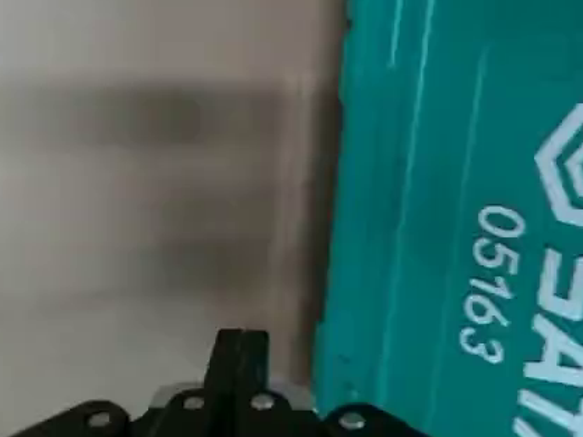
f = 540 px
The spot at (x=218, y=231) sits 29.8 cm from the camera.
The range from the camera to the spot at (x=523, y=2) is 19.2 cm.
Looking through the camera, the spot at (x=287, y=279) is about 33.6 cm away.
A string stretched from the spot at (x=523, y=2) to the spot at (x=136, y=330) would measure 23.4 cm.
The range from the camera to the spot at (x=222, y=411) is 11.9 cm.
